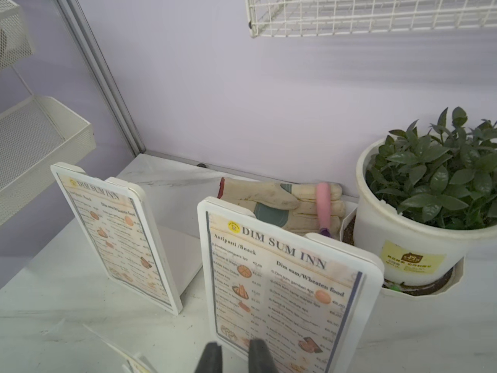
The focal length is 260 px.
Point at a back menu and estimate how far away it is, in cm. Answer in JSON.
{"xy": [278, 293], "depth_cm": 24.9}
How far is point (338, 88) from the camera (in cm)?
39.5
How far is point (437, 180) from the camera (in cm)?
24.7
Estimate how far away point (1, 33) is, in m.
0.35
